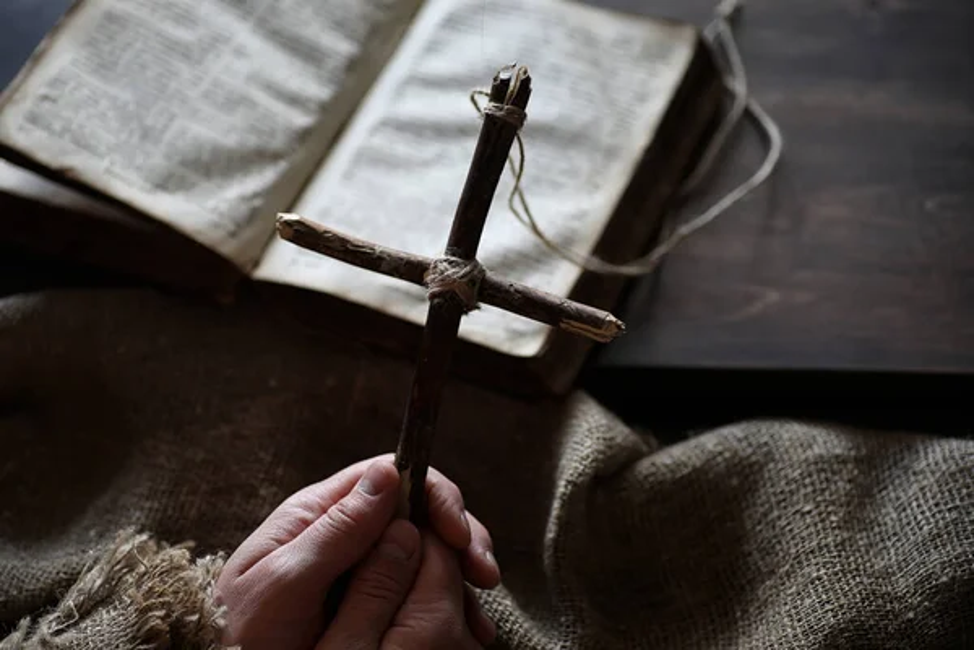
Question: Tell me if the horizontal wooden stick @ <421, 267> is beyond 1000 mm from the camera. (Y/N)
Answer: N

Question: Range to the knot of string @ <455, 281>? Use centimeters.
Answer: around 62.1 cm

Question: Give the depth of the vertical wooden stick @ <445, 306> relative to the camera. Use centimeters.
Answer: around 62.8 cm

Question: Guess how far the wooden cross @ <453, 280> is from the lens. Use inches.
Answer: around 24.5 in

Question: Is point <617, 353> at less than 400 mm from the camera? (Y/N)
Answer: N

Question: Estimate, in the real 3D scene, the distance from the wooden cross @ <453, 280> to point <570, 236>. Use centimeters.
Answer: around 18.2 cm

